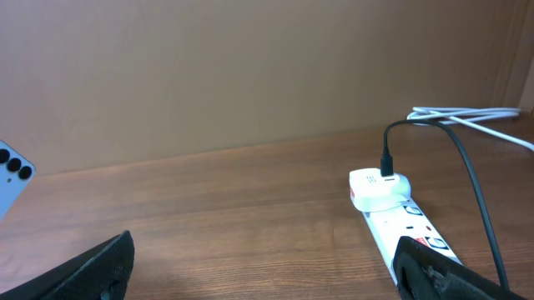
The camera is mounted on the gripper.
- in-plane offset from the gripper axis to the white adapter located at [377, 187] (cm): right 13.4 / down 10.5
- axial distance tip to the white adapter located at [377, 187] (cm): 20.4
